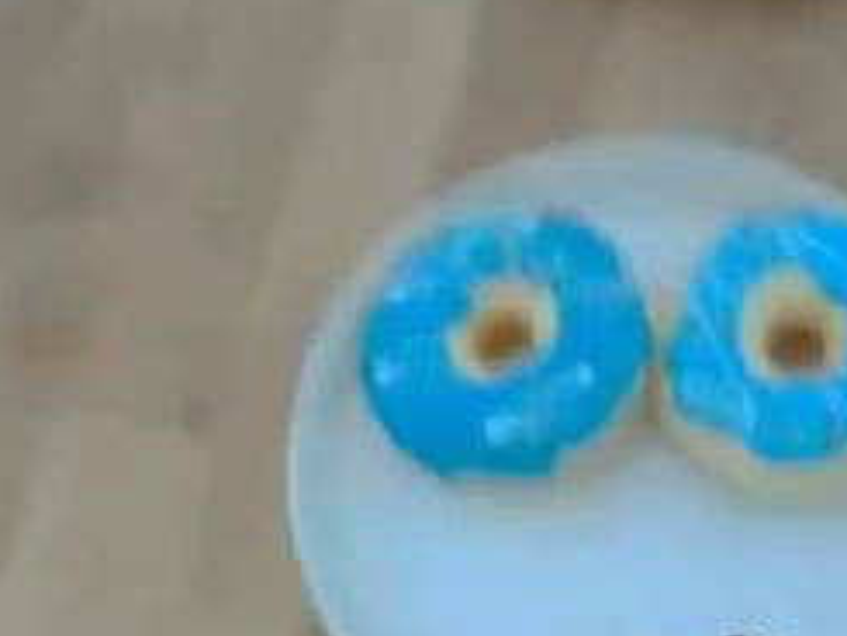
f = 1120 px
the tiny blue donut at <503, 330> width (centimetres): 8.1
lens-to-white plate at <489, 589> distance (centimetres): 31.7
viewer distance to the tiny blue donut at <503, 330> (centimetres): 31.4
